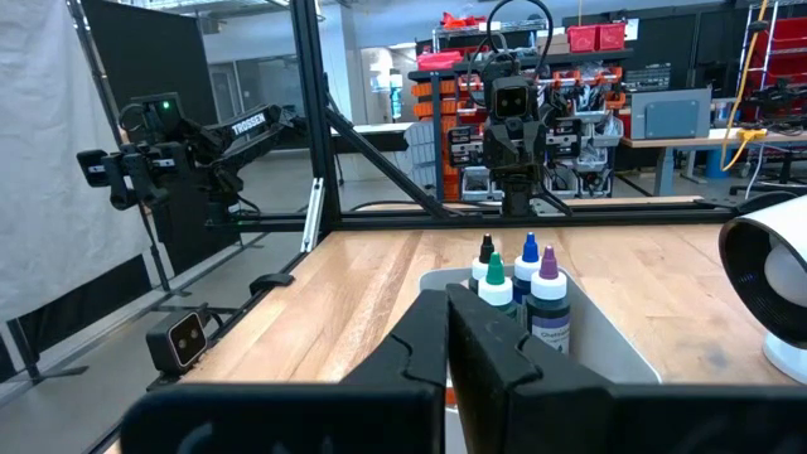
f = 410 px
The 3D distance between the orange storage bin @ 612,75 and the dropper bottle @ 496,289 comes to 2156 mm.
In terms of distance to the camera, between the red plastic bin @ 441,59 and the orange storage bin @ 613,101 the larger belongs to the red plastic bin.
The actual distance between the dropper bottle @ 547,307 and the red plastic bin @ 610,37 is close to 2208 mm.
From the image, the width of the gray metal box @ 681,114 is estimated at 230 mm.
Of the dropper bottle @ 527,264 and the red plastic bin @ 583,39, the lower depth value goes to the dropper bottle.
